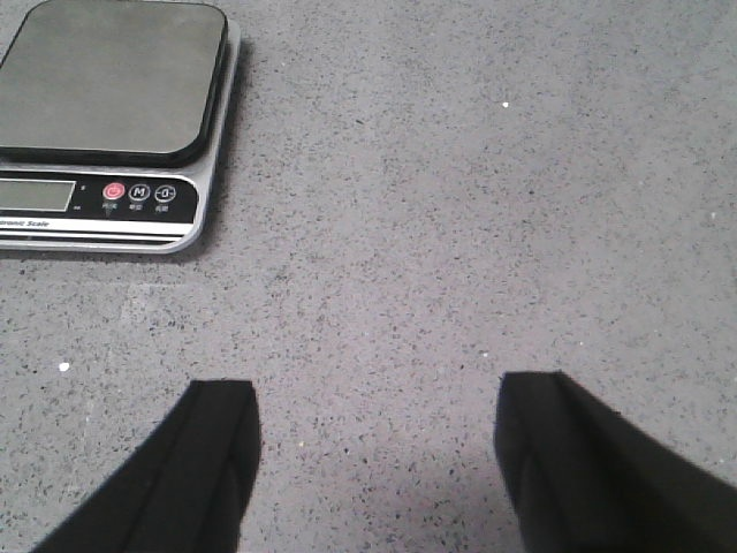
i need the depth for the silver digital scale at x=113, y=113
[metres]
approx. 0.345m
